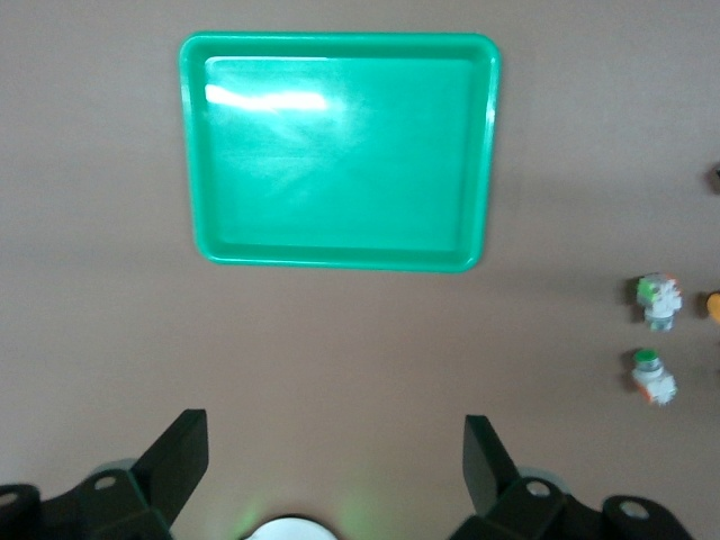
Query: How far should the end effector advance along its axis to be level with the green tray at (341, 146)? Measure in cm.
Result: About 35.2 cm.
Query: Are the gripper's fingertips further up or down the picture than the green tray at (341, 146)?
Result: Down.
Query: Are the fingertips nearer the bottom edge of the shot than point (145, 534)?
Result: No.
